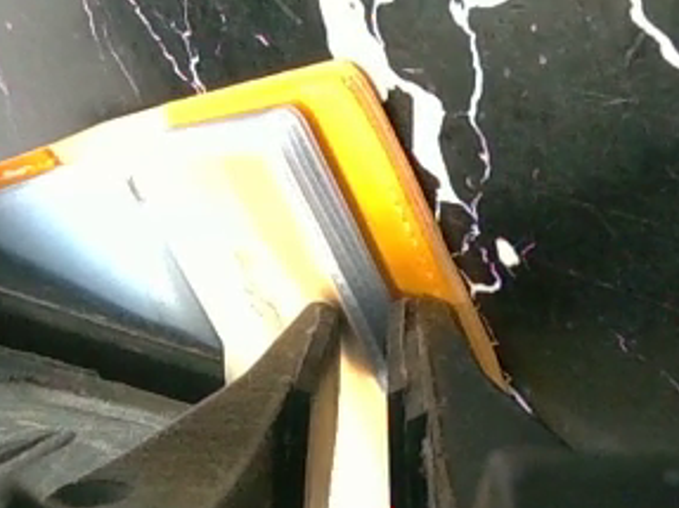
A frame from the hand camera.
(1) how about the surface at (292, 36), is it farther than 9 centimeters from the camera
Solution: Yes.
(2) What is the depth value of the surface at (289, 216)? Use centimetres.
Solution: Approximately 14.8 centimeters.
(3) Which one is closer up, the surface at (147, 405) or the surface at (216, 409)?
Solution: The surface at (216, 409).
(4) Determine whether the surface at (188, 154) or the surface at (320, 109) is closer to the camera.
Solution: The surface at (320, 109).
(5) Please determine how far apart the surface at (292, 36) and the surface at (289, 216) are. Use centimetres.
Solution: Approximately 2.8 centimeters.
(6) Can you tell if the surface at (476, 284) is more than 27 centimeters away from the camera?
Solution: No.
